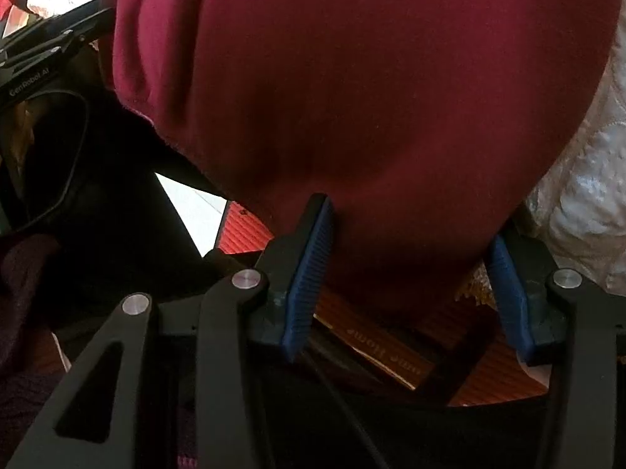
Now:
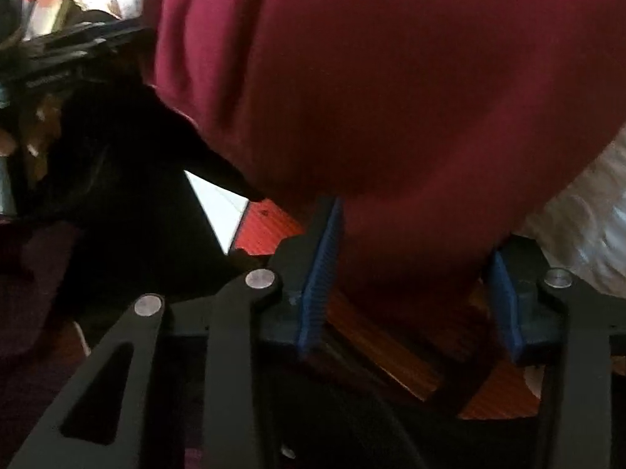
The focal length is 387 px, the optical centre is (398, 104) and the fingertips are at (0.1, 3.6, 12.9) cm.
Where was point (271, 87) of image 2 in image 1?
[214, 77]
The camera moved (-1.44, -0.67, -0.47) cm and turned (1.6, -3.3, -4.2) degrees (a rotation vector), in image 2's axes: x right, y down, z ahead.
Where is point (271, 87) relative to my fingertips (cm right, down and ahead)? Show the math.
In image 1: (214, 77)
Lens distortion: too large to triangulate
Estimated depth ≈ 16.9 cm
Right of the camera ≈ -5.8 cm
Down from the camera ≈ -0.8 cm
From the fingertips = (right, down, depth) - fingertips = (-5.8, -0.8, 16.9) - (0.1, 3.6, 12.9) = (-5.9, -4.4, 4.0) cm
Between the fingers? no
